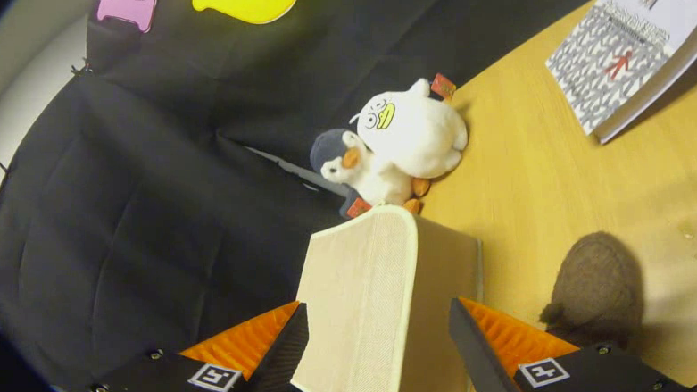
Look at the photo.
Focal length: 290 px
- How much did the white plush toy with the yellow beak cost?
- Can't tell from the photo
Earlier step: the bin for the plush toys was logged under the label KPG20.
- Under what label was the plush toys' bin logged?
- KPG20
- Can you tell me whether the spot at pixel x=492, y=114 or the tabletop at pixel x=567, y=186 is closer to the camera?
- The tabletop at pixel x=567, y=186.
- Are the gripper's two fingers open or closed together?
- Open
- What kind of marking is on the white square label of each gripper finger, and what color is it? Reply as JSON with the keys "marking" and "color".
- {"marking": "square marker pattern", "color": "black"}
